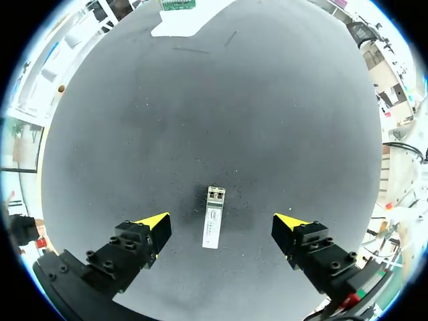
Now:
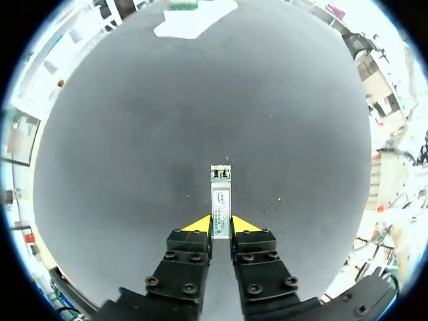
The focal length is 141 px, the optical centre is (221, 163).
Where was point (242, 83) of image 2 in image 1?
[245, 84]
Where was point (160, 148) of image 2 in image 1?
[163, 159]
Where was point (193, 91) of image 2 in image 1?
[193, 96]
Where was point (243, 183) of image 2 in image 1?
[249, 192]
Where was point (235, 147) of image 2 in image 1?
[240, 155]
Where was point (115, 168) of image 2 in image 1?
[120, 180]
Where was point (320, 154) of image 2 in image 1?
[328, 158]
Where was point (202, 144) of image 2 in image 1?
[206, 154]
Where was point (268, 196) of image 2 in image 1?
[274, 205]
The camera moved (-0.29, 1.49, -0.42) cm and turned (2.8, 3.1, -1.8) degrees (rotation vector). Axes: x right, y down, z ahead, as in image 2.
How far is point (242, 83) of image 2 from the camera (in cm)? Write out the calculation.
In image 1: (245, 84)
Lens distortion: too large to triangulate
Depth ≈ 14.0 cm
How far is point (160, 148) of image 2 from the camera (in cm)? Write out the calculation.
In image 1: (163, 159)
Lens distortion: small
With the camera's turn undone = (163, 159) rotated by (-2.8, -3.1, 1.8) degrees = (154, 164)
Shift in y = 164 - 148 = 16 px
Pixels from centre = 164 - 163 = 1 px
Depth = (focal length × move down - pixels from centre × move ahead) / shift = (141 × 1.49 - 1 × (-0.42)) / 16 = (210.09 - (-0.42)) / 16 = 210.51 / 16 = 13.2 cm
